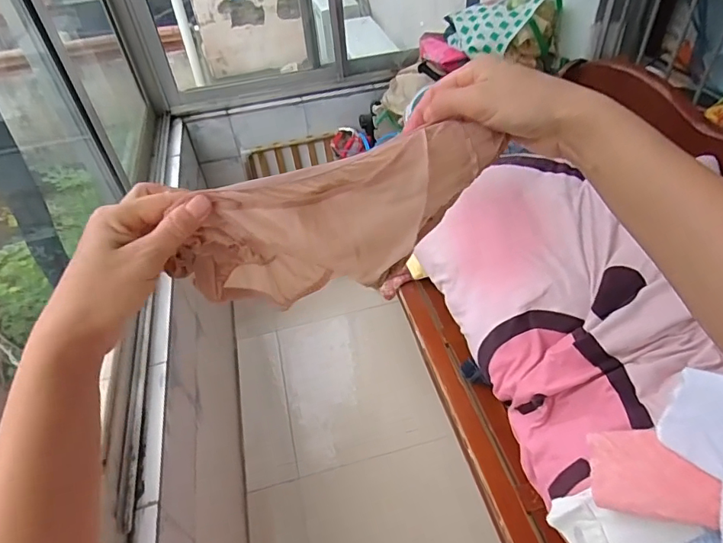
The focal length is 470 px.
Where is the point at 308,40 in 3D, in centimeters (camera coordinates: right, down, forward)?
(-20.2, -88.3, 180.9)

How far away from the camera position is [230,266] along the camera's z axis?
1.197ft

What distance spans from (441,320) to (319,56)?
114.7 cm

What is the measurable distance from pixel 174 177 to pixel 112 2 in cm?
56.8

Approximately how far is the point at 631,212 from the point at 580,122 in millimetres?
67

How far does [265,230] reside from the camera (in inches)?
13.63

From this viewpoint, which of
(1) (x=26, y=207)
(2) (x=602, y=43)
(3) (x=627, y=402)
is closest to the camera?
(3) (x=627, y=402)

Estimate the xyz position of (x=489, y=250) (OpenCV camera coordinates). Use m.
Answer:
(0.294, -0.048, 1.092)

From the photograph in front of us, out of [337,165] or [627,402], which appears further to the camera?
[627,402]

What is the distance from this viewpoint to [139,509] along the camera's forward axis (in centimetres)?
79.5

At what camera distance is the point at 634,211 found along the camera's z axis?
0.305 m

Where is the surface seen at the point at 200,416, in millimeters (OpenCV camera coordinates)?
(-393, 352, 1157)

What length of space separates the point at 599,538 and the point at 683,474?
205 millimetres

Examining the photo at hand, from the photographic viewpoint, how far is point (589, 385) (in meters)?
0.931

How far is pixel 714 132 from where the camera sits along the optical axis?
1.057m

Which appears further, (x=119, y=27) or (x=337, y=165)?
(x=119, y=27)

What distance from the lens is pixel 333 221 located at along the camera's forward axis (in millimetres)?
362

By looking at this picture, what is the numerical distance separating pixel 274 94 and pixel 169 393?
1332 mm

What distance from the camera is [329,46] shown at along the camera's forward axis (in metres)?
1.837

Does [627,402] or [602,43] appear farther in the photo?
[602,43]

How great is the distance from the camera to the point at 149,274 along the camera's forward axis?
305 millimetres

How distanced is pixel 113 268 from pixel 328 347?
1501 mm

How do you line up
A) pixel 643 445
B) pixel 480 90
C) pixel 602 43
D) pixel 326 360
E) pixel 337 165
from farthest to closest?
1. pixel 326 360
2. pixel 602 43
3. pixel 643 445
4. pixel 337 165
5. pixel 480 90
